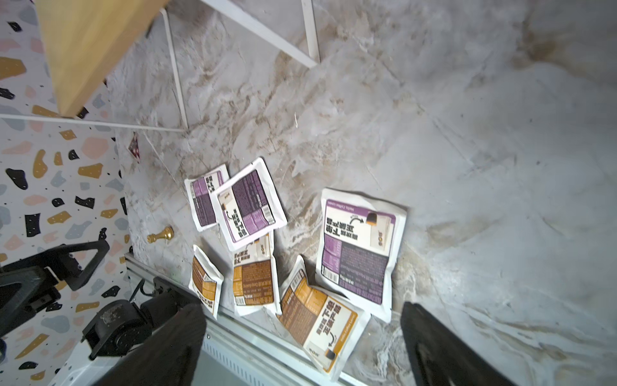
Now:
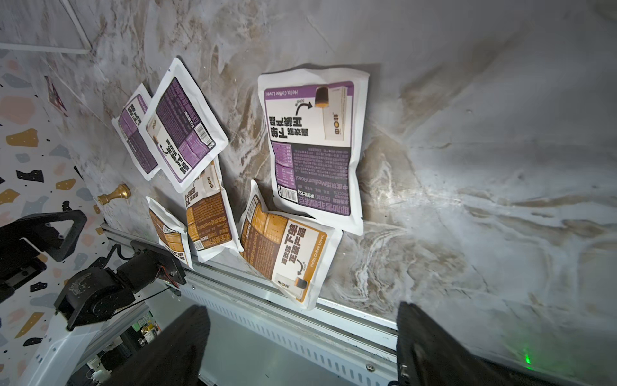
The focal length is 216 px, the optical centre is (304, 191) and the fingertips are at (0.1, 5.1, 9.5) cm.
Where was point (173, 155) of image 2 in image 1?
[236, 221]
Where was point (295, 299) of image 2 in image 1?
[322, 369]
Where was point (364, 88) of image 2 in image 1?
[403, 222]
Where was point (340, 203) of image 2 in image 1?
[375, 294]
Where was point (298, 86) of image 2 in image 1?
[354, 206]
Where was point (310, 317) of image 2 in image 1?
out of view
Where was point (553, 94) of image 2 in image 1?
[525, 257]
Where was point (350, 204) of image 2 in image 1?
[383, 296]
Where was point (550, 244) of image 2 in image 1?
[532, 359]
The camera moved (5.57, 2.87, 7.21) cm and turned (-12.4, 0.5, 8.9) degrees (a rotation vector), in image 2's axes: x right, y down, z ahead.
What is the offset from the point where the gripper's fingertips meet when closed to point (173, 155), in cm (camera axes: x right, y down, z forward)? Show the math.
Same point in image 1: (236, 221)
Lens distortion: small
Corrected for the turn = (236, 221) rotated by (12.4, -0.5, -8.9) degrees = (237, 184)
Shift in x = 237 - 173 = 64 px
Pixels from centre = 237 - 304 = -67 px
Depth = (focal length * move right - pixels from centre * move ahead) / shift = (216 * 5.57 - (-67) * 7.21) / 64 = (1203.12 - (-483.07)) / 64 = 1686.19 / 64 = 26.3 cm
Right of the camera ≈ -16.0 cm
Down from the camera ≈ -4.1 cm
From the fingertips = (right, down, depth) - fingertips = (-16.0, -4.1, 26.3) - (0.1, 5.1, 9.5) = (-16.1, -9.2, 16.8) cm
Is that point where the fingertips would close? no
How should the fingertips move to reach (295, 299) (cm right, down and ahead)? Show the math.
Same point in image 1: (322, 369)
Lens distortion: small
Corrected for the turn = (322, 369) rotated by (12.4, -0.5, -8.9) degrees = (338, 298)
Shift in x = 338 - 295 = 43 px
Pixels from centre = 338 - 304 = 34 px
Depth = (focal length * move right - pixels from centre * move ahead) / shift = (216 * 5.57 - 34 * 7.21) / 43 = (1203.12 - 245.14) / 43 = 957.98 / 43 = 22.3 cm
Right of the camera ≈ -0.9 cm
Down from the camera ≈ 10.3 cm
From the fingertips = (right, down, depth) - fingertips = (-0.9, 10.3, 22.3) - (0.1, 5.1, 9.5) = (-1.0, 5.2, 12.8) cm
Is that point where the fingertips would close? no
